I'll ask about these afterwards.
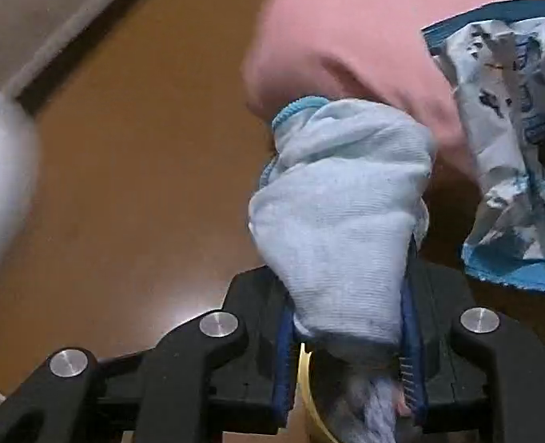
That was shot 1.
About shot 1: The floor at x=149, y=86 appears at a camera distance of 109.5 cm.
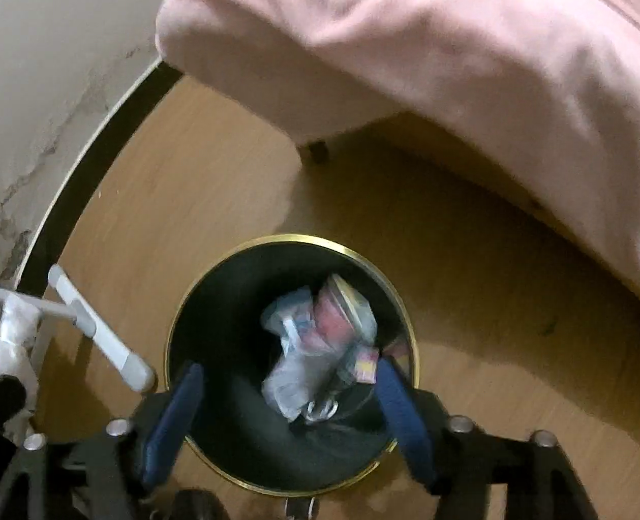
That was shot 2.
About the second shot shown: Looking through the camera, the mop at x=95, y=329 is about 56.3 cm away.
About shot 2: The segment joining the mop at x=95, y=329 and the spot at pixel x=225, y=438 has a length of 48.6 cm.
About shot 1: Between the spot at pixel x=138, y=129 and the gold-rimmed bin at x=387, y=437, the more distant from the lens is the spot at pixel x=138, y=129.
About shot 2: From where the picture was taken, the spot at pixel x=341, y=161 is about 60.9 cm away.
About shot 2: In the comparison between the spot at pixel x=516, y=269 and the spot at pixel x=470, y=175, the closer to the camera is the spot at pixel x=470, y=175.
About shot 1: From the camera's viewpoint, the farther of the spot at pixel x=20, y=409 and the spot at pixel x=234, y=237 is the spot at pixel x=234, y=237.
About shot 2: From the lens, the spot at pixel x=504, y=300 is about 47.3 cm away.
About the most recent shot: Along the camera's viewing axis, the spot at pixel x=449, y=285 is 50.1 cm out.
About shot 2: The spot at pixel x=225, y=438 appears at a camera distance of 29.8 cm.
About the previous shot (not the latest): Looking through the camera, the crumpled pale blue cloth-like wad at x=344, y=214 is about 10.7 cm away.
